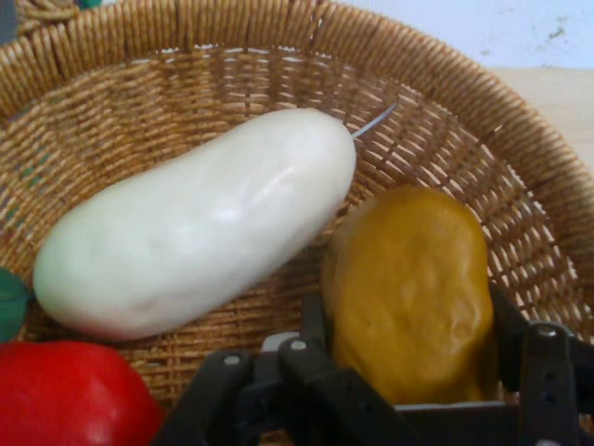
(1) Locate the yellow potato and estimate the distance from the camera (cm).
Solution: column 408, row 279, 16.1 cm
(2) What depth would a depth sensor at the camera report for the white oblong vegetable at column 199, row 223? Tell me briefly.
Solution: Around 18.8 cm.
